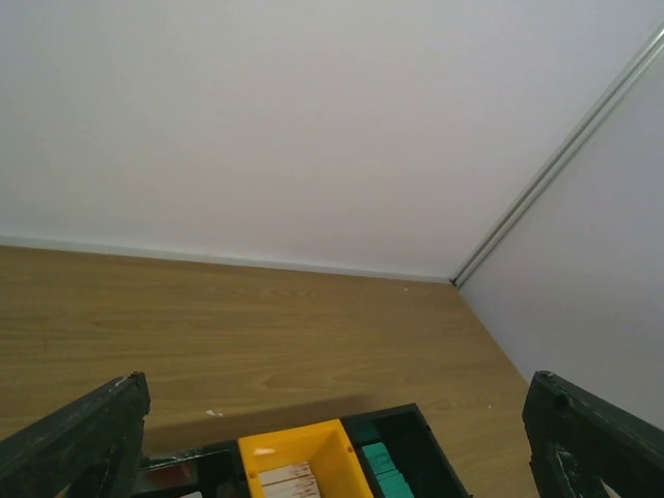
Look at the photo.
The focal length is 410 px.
**For this image, determine the depth of point (x=552, y=91).**
The estimated depth of point (x=552, y=91) from the camera is 71.5 cm.

**How far from point (x=552, y=91) is point (x=300, y=88)?**
Between point (x=300, y=88) and point (x=552, y=91), the distance is 47.2 cm.

**Range to point (x=663, y=271)?**
From the lens, point (x=663, y=271) is about 69.3 cm away.

